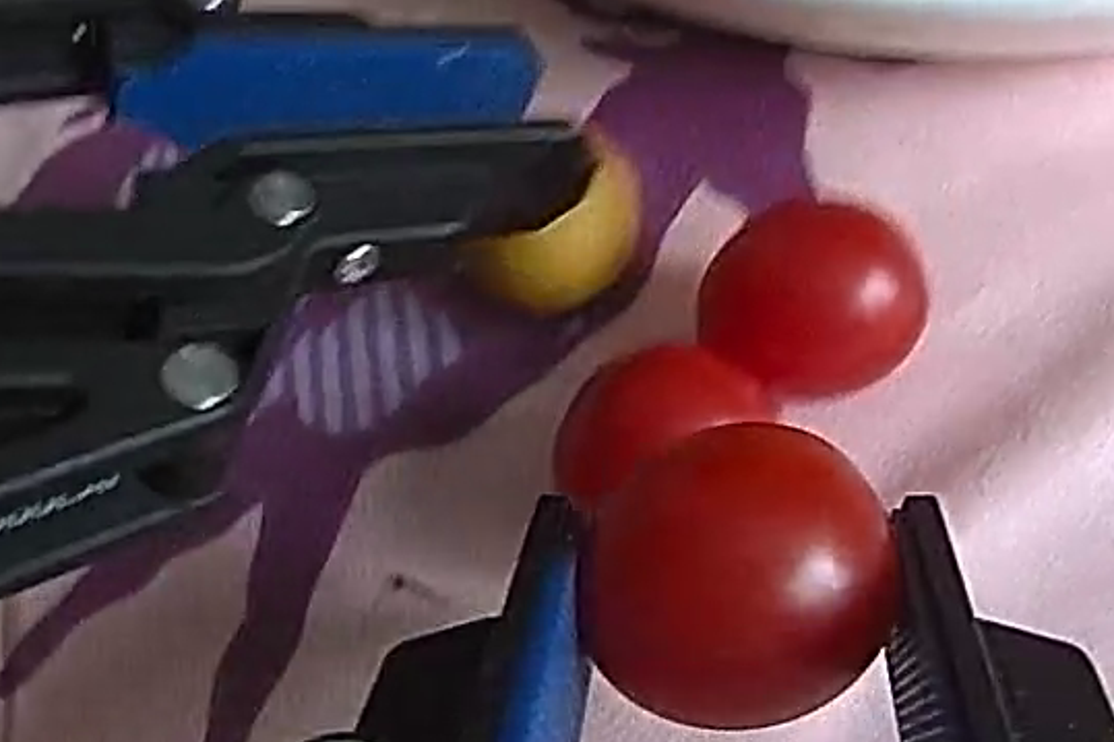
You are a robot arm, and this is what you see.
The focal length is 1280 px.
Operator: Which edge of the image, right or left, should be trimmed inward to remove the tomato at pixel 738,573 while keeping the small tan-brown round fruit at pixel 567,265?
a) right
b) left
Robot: a
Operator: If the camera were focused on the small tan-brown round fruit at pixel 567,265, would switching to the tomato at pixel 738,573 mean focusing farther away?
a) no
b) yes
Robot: a
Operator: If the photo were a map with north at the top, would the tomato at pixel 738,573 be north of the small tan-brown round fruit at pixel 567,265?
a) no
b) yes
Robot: a
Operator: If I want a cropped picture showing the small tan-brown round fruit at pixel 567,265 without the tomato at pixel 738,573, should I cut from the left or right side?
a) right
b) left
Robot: a
